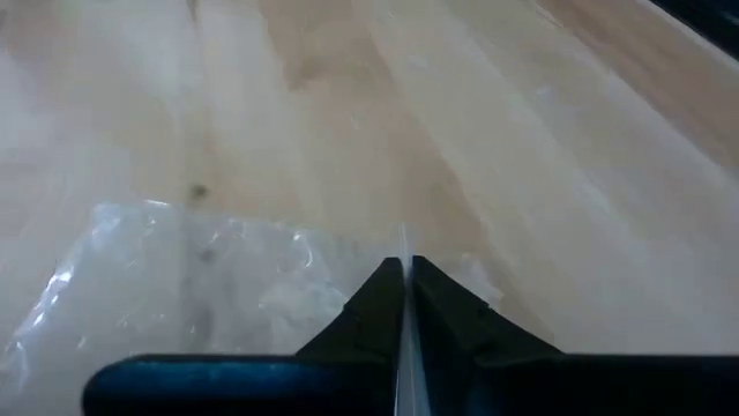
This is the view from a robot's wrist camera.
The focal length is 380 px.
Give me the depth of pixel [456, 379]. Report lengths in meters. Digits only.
0.064
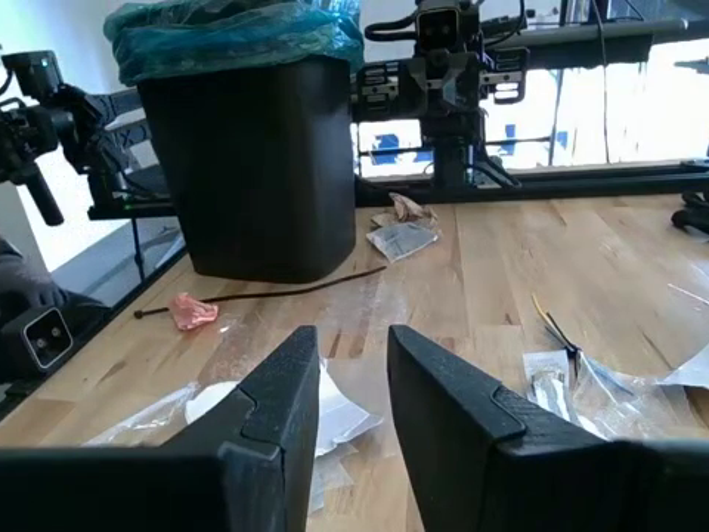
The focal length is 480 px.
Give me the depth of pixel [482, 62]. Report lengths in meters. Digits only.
0.526
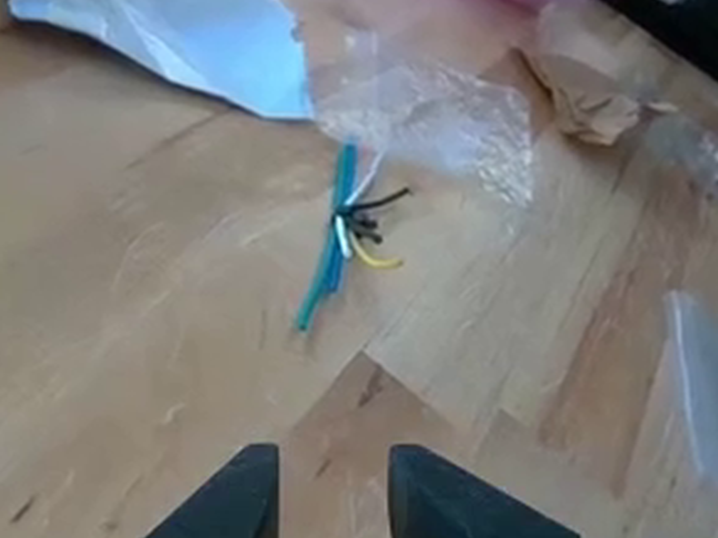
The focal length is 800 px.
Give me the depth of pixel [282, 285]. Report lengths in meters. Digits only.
0.236
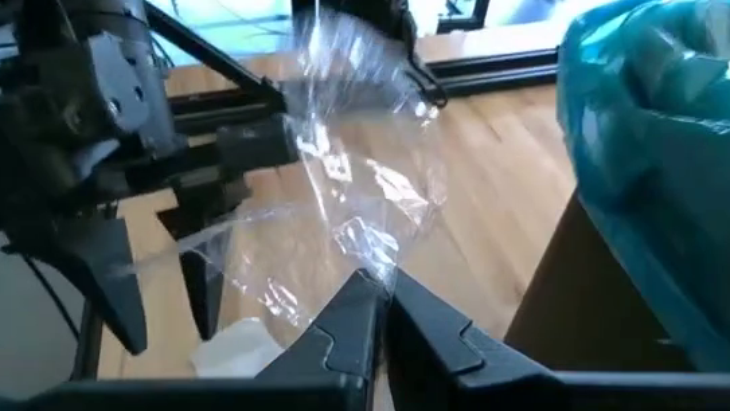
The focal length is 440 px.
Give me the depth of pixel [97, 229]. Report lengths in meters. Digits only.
0.209
